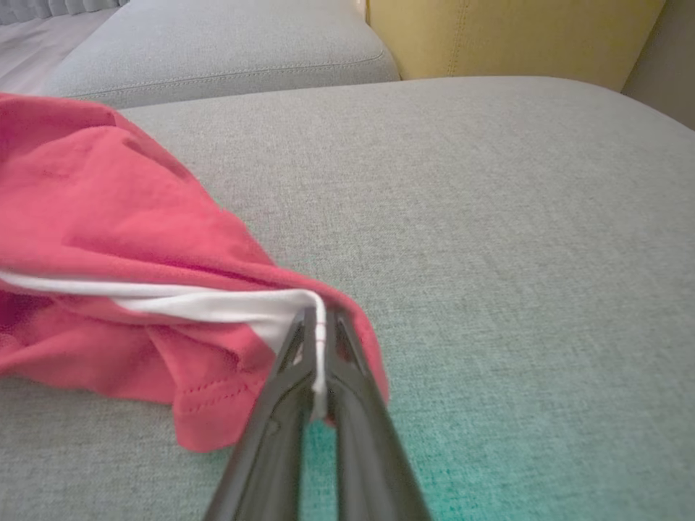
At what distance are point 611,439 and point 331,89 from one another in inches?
13.25

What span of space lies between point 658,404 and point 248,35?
0.626 metres

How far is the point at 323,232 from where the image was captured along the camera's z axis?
0.177 metres

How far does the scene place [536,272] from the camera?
16.5 cm

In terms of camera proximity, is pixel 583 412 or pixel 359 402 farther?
pixel 583 412

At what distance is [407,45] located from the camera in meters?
0.582

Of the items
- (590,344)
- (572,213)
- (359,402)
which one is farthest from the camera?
(572,213)

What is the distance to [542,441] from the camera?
0.381 feet

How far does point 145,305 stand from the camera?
105 mm

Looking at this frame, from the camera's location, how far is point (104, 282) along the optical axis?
0.350 feet

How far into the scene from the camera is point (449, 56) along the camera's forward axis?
51.0cm

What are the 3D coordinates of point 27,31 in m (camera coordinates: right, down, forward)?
(-2.292, -1.659, 2.393)

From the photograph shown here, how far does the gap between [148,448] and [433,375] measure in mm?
100

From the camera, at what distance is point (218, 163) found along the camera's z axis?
0.222m

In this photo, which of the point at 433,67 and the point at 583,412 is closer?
the point at 583,412

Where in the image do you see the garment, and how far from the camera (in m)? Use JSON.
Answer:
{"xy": [70, 195], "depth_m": 0.131}

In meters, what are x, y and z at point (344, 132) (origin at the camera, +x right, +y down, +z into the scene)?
(-0.003, -0.089, 0.257)

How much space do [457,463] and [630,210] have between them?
174mm
